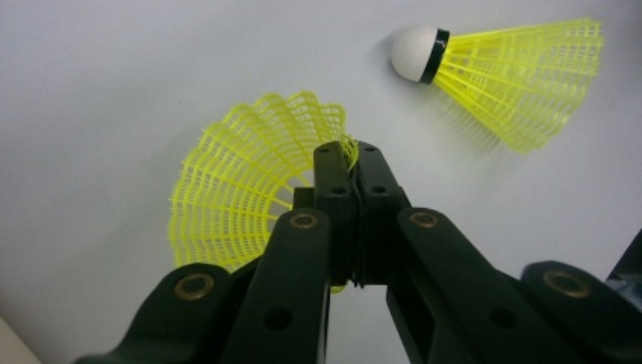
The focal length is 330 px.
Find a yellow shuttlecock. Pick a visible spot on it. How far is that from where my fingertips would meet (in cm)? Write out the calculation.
Where the fingertips would meet: pixel (335, 167), depth ≈ 10.8 cm
Yellow shuttlecock: pixel (515, 72), depth ≈ 14.8 cm
Ahead = object depth − fingertip depth = 14.8 − 10.8 = 4.0 cm
Right of the fingertips ≈ 8.4 cm
Down from the fingertips ≈ -4.5 cm
Total distance = √(ahead² + right² + down²) = √(4.0² + 8.4² + (-4.5)²) = 10.3 cm
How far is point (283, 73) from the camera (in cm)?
16.3
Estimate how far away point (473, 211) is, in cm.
18.0
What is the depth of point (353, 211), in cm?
8.7
